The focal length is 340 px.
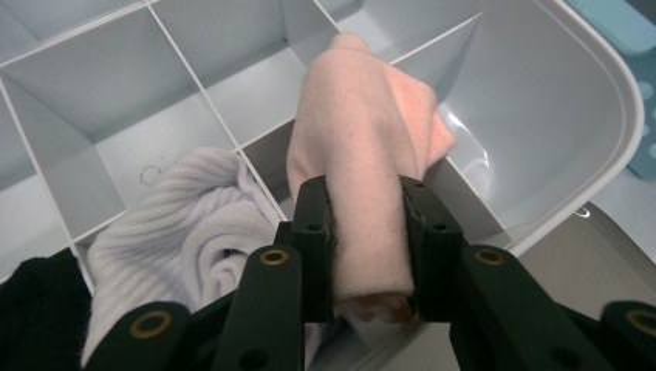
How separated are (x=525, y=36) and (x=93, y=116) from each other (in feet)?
0.665

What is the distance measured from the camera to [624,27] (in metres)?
0.149

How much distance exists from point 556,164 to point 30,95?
221 mm

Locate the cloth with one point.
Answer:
(364, 172)

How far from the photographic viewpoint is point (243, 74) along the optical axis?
19.5 centimetres

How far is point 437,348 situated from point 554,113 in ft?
0.374

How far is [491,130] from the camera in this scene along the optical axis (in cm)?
17.3

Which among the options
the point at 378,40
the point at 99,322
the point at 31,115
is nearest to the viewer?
the point at 99,322

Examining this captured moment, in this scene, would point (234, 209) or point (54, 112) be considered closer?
point (234, 209)

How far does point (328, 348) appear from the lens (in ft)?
0.485

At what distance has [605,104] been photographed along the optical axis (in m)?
0.116

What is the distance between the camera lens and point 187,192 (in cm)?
10.9

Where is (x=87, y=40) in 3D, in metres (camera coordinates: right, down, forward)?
(-0.100, -0.060, 0.138)

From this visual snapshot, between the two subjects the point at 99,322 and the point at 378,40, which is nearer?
the point at 99,322

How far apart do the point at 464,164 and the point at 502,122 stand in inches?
1.07

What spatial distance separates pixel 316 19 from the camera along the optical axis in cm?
15.1

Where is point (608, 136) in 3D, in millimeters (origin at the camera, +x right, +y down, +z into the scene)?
(94, -17, 112)

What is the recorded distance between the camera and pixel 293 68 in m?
0.197
